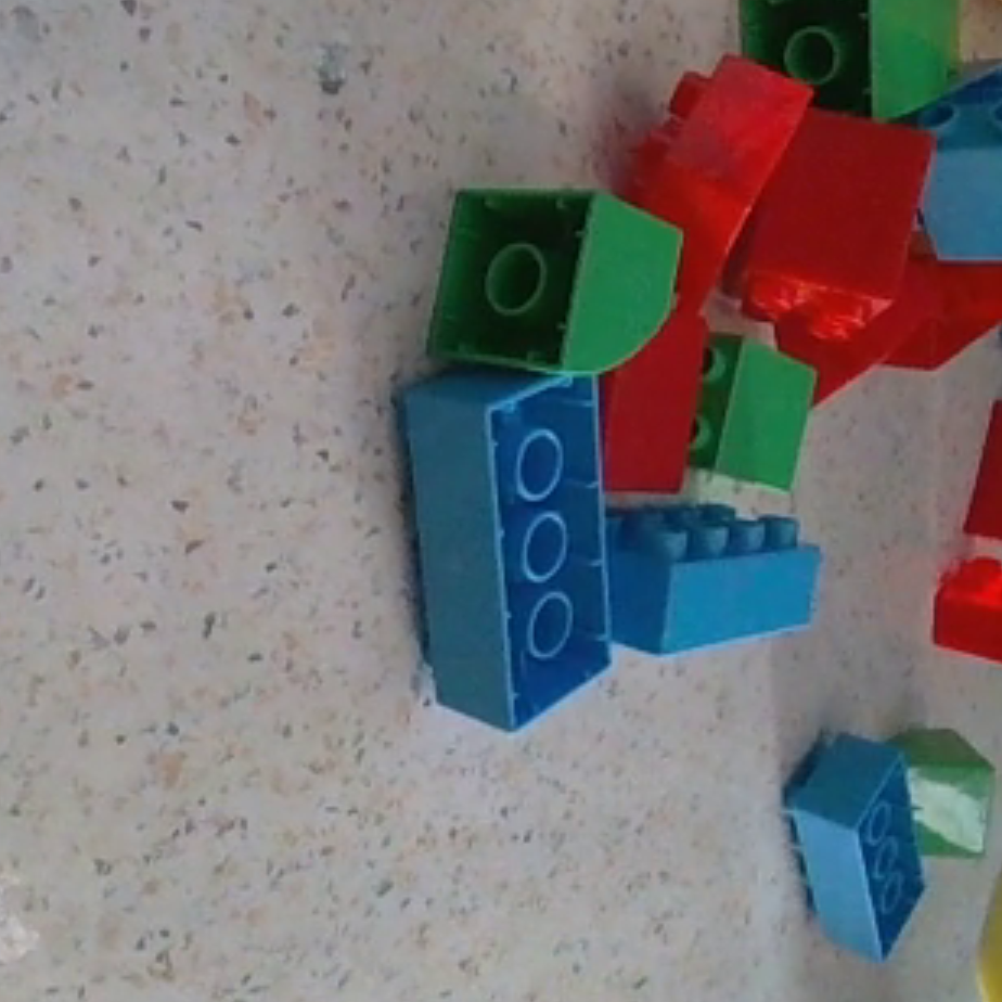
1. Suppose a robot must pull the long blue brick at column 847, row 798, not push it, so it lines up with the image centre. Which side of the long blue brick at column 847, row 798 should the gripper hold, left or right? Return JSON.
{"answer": "left"}
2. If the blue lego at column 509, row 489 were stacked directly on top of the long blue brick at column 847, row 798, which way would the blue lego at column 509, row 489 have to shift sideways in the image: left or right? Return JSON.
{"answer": "right"}
